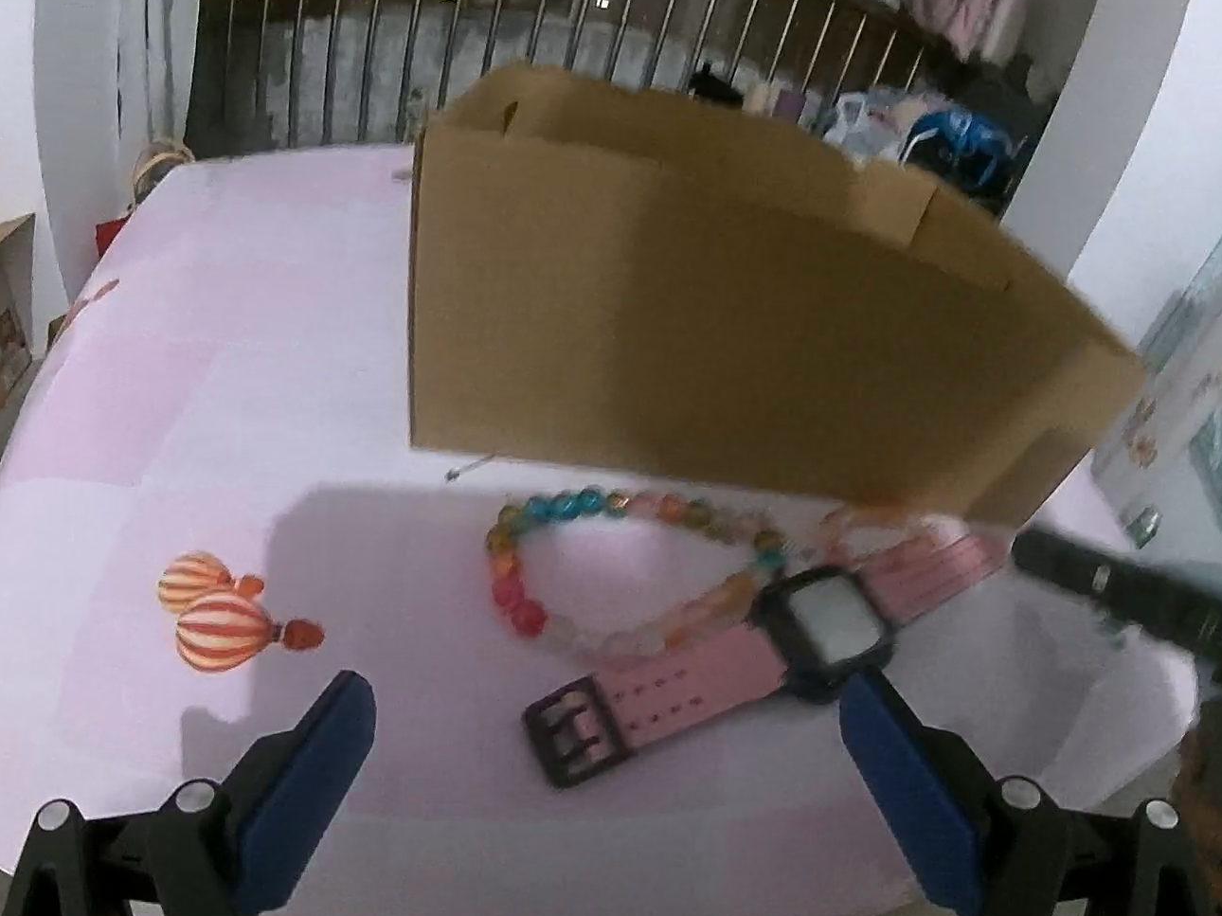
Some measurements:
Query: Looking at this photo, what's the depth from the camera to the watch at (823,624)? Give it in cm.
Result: Close to 17.6 centimetres.
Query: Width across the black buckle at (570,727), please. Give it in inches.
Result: 0.9 inches wide.
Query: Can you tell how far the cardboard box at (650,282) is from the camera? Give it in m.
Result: That's 0.155 metres.
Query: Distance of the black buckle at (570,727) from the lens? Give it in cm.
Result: 14.4 centimetres or so.
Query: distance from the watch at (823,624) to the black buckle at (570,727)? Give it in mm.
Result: Somewhere around 87 millimetres.
